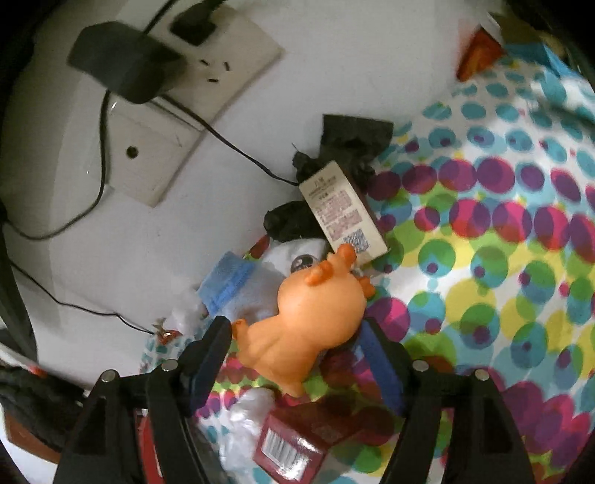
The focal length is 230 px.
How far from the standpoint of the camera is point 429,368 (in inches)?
2.63

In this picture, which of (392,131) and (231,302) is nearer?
(231,302)

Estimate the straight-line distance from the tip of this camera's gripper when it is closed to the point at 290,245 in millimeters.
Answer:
49

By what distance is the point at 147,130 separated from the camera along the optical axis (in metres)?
0.12

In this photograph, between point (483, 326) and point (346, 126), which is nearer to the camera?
point (483, 326)

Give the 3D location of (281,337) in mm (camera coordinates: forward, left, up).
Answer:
(107, 6, -39)

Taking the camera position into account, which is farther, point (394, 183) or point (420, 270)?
point (394, 183)

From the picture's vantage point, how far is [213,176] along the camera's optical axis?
177 mm

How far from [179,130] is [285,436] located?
20.6 cm

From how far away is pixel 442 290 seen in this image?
109mm

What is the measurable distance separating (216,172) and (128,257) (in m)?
0.15

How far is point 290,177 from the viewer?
19.6cm

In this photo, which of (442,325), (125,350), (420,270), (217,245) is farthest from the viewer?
(125,350)

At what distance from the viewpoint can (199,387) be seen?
6.9 cm

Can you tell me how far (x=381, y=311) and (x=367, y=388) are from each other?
49mm

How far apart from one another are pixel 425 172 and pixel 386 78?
8.7 centimetres

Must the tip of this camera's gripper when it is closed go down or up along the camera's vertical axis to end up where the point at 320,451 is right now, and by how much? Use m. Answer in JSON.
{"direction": "down", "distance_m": 0.054}

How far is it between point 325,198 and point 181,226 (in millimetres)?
152

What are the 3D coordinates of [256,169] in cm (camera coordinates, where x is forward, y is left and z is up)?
(18.2, 3.2, 7.4)

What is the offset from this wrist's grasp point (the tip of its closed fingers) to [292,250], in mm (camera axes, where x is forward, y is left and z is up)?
(17, 2, 41)

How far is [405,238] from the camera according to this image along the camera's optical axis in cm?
13.6

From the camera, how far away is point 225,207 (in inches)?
8.03

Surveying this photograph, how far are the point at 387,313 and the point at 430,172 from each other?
10.4cm

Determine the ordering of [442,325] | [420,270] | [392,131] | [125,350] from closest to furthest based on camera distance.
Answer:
[442,325] < [420,270] < [392,131] < [125,350]

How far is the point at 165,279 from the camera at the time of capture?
0.852ft

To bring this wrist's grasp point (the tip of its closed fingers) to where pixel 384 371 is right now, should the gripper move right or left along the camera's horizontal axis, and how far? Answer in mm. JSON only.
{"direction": "right", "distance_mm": 35}

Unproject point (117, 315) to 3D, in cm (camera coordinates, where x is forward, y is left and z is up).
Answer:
(29.8, 30.3, -10.1)
